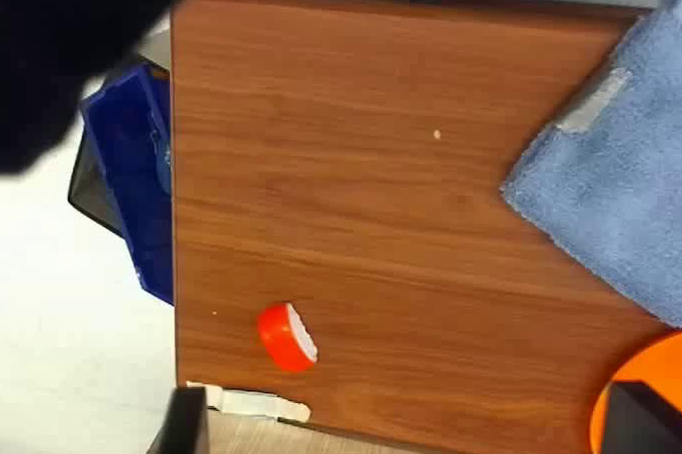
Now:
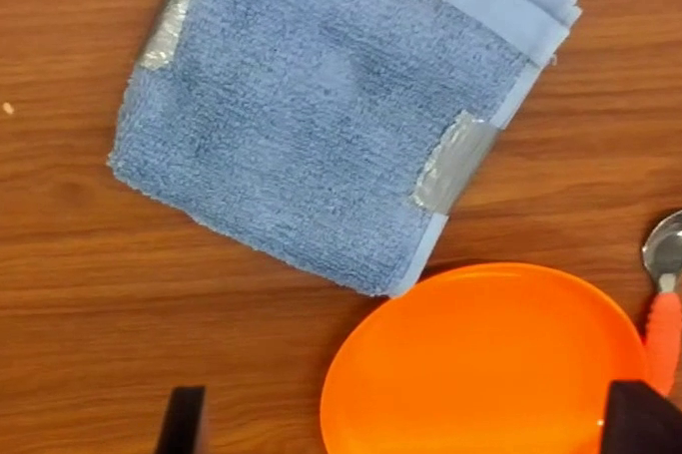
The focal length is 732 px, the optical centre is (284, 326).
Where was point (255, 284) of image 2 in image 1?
[574, 297]
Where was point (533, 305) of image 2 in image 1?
out of view
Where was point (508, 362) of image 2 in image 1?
out of view
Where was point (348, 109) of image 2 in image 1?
out of view
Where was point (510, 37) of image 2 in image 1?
out of view
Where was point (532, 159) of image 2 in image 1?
out of view
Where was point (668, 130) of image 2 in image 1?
out of view
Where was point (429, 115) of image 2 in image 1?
out of view
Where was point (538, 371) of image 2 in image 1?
out of view
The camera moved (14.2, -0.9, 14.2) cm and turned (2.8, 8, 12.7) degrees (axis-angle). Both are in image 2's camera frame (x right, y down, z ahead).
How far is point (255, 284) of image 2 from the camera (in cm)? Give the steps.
Match in image 1: (574, 297)
Lens distortion: small
Corrected for the turn = (574, 297) rotated by (-2.8, -8, -12.7) degrees = (453, 284)
Shift in x = 453 - 255 = 198 px
Pixels from centre = 453 - 284 = 169 px
Depth = (focal length * move right - pixels from centre * move ahead) / shift = (732 * 14.2 - 169 * 14.2) / 198 = (10394.4 - 2399.8) / 198 = 7994.6 / 198 = 40.4 cm
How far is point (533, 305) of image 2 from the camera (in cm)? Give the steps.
Match in image 1: out of view, so can't triangulate
Depth ≈ 41.1 cm
